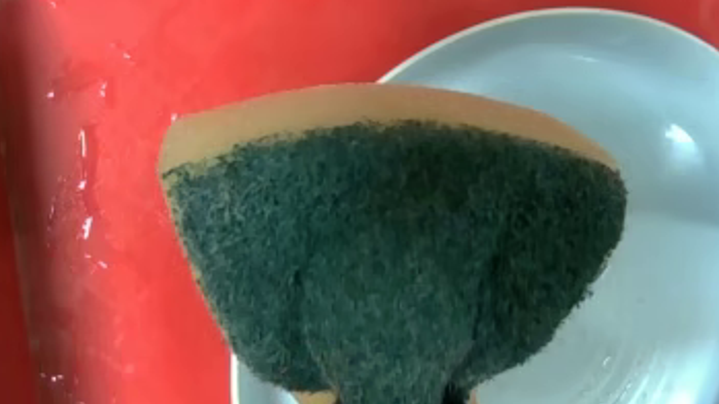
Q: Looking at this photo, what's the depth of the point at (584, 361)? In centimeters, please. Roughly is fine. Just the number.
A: 21
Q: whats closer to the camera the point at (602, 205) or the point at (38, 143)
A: point at (602, 205)
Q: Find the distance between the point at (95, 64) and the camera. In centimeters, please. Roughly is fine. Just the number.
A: 17
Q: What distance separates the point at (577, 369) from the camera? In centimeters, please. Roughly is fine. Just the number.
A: 21
